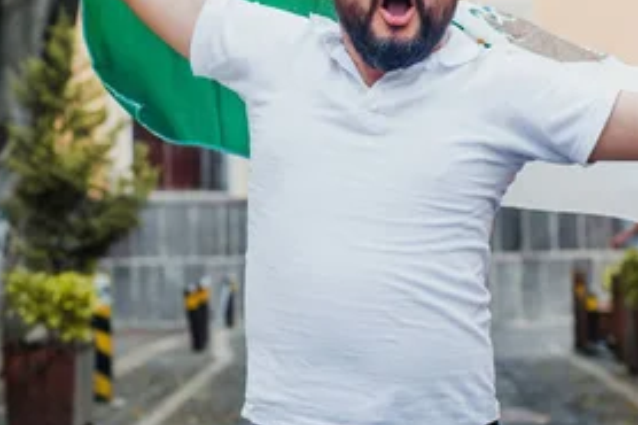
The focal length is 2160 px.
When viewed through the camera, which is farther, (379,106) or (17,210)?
(17,210)

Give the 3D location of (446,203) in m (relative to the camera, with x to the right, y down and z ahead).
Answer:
(0.21, -0.01, 3.53)

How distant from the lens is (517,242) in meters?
28.0

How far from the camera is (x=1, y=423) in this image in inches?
527

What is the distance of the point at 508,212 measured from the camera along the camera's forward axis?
27875 millimetres

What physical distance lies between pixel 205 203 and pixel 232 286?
8.00 ft

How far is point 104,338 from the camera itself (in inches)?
576

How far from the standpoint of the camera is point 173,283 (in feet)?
89.4

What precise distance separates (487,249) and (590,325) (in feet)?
55.5

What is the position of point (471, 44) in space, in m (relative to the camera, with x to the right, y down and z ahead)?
(0.26, -0.28, 3.66)

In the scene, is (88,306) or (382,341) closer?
(382,341)

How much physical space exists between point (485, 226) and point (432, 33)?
1.16ft

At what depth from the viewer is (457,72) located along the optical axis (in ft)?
11.7

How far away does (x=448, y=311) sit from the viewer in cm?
356

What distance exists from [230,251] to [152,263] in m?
0.99

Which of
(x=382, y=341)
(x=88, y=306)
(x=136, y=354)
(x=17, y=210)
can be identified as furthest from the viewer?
(x=136, y=354)

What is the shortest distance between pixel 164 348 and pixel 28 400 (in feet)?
32.5

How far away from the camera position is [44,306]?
42.4ft

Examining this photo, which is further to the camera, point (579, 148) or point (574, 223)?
point (574, 223)

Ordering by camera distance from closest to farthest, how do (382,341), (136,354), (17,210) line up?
(382,341)
(17,210)
(136,354)

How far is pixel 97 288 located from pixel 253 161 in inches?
396

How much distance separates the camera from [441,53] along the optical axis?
11.7 ft

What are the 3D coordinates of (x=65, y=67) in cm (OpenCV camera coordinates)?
(-181, -103, 1545)
